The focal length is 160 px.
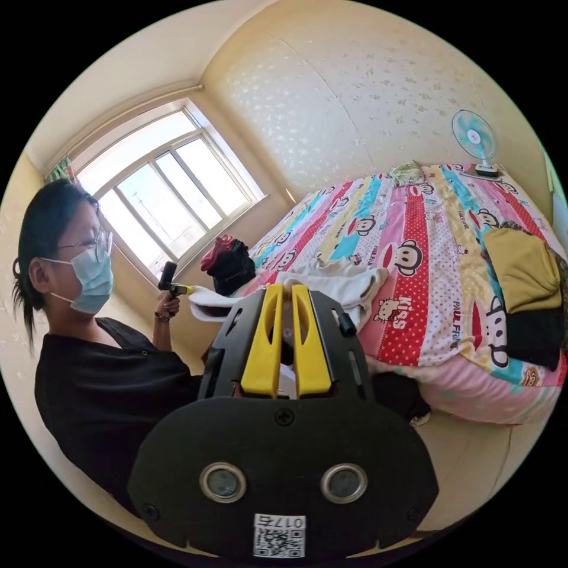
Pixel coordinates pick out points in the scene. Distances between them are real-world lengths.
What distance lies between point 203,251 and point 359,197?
1606mm

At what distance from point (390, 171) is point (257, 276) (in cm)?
144.6

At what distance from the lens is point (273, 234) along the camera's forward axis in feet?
4.852

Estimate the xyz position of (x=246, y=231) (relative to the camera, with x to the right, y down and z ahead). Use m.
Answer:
(-0.462, -0.703, 1.886)

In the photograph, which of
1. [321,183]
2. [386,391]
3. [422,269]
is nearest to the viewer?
[386,391]

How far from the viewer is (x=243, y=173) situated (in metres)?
1.819

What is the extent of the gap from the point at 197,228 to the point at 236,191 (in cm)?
75.1

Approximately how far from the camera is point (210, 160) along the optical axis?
1.634 m

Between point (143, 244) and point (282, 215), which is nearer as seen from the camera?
point (143, 244)

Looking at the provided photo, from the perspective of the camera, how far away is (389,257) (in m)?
0.554

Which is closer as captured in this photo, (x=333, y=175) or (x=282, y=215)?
(x=333, y=175)

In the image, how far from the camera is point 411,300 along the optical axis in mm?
389

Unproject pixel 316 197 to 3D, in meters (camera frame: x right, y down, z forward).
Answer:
(0.351, -1.015, 1.640)

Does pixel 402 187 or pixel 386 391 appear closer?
pixel 386 391

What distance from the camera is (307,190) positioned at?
1889 mm

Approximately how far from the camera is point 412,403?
10.04 inches

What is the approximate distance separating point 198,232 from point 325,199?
144.6 centimetres

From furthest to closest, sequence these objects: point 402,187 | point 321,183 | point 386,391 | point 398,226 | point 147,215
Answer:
1. point 321,183
2. point 147,215
3. point 402,187
4. point 398,226
5. point 386,391

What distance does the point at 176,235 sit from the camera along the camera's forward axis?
1559 millimetres

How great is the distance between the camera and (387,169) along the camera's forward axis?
1.130 m

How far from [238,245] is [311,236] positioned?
20.56 inches

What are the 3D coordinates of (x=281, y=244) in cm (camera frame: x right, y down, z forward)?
(-2.3, -34.0, 122.2)

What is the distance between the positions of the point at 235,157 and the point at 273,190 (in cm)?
69.0
